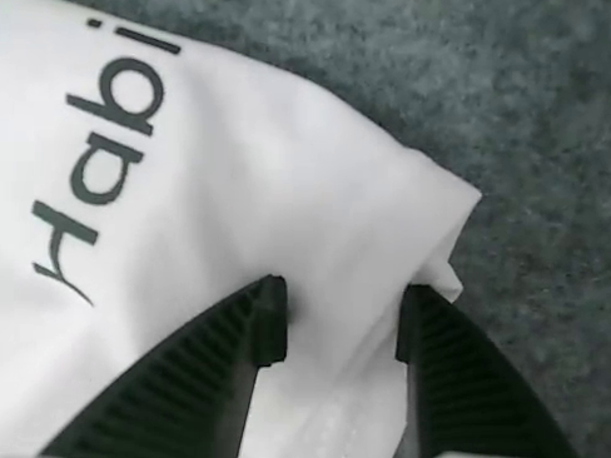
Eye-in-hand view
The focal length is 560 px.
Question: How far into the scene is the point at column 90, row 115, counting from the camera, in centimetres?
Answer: 11.1 cm.

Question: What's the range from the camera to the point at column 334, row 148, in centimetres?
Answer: 11.4 cm.

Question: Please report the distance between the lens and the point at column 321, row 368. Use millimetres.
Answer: 124 mm.

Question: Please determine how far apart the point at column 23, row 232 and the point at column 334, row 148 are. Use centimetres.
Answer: 6.5 cm.

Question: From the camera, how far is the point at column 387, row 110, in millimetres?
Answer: 119 mm.

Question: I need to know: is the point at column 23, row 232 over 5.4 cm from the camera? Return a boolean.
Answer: True

